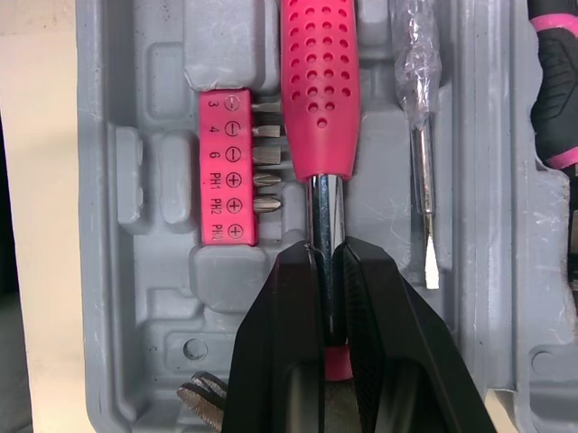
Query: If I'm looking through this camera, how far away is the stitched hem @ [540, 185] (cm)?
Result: not found
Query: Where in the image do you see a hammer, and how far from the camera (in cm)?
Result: [320, 100], 9.3 centimeters
